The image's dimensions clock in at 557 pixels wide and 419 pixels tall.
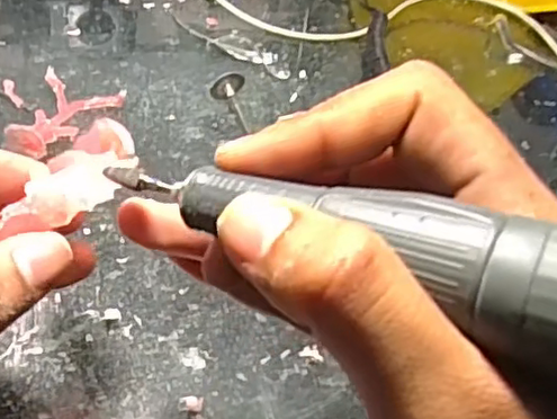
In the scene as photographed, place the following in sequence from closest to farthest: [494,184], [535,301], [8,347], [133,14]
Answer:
[535,301] < [494,184] < [8,347] < [133,14]

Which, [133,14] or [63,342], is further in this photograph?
[133,14]

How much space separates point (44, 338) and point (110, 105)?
158 millimetres

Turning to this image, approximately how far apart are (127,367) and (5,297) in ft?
0.326

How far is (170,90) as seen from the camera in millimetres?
406

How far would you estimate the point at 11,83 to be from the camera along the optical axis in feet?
1.225

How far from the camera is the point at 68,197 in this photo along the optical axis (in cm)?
18.6

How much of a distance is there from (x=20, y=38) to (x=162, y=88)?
0.319ft

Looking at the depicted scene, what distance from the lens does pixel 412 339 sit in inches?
5.13

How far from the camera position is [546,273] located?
13.0 cm

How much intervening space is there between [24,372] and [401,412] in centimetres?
16.8

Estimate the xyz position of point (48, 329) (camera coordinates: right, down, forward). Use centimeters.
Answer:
(-9.0, 4.7, 26.8)

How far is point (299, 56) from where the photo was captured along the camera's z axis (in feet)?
1.495

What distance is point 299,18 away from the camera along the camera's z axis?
49.5cm

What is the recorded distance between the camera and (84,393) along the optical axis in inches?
9.91

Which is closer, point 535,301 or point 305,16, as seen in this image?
point 535,301

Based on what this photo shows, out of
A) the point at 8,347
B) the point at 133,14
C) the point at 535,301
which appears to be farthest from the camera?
the point at 133,14

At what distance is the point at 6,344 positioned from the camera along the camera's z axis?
25.9 centimetres

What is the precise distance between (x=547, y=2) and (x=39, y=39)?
352 millimetres

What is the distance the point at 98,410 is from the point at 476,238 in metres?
0.163

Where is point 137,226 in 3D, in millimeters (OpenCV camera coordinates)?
(-39, 5, 190)

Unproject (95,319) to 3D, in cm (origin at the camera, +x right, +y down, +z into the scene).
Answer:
(-7.3, 4.4, 27.6)

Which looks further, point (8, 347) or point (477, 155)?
point (8, 347)
